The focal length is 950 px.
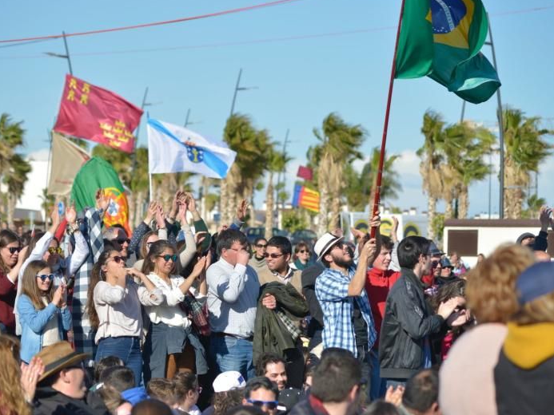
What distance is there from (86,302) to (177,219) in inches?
80.3

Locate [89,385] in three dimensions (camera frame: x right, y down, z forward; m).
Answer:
(-1.32, 1.26, 6.68)

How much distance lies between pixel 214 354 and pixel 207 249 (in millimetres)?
1277

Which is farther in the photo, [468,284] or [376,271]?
[376,271]

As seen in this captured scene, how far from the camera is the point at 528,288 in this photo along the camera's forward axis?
11.8 feet

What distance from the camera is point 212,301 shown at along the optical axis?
8874 mm

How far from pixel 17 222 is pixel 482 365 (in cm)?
3495

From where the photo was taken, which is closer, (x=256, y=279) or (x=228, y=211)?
(x=256, y=279)

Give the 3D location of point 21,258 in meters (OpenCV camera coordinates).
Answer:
(-2.42, 0.49, 8.94)

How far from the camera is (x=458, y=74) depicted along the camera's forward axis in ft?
33.7

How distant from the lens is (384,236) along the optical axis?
9.37 m

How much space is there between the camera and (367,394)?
7.74 m

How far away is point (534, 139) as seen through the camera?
38.8 metres

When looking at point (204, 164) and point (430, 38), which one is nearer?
point (430, 38)

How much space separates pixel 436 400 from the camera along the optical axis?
4.78 meters

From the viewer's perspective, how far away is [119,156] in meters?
54.0

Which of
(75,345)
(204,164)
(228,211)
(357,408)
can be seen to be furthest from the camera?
(228,211)

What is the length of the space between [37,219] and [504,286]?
73.2 m

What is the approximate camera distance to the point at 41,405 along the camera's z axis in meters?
5.49

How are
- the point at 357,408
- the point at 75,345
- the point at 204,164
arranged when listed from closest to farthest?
the point at 357,408 → the point at 75,345 → the point at 204,164

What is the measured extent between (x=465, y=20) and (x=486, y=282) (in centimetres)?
697

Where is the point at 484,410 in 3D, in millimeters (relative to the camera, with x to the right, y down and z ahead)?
(814, 800, 3751)

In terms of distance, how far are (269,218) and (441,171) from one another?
53.6ft
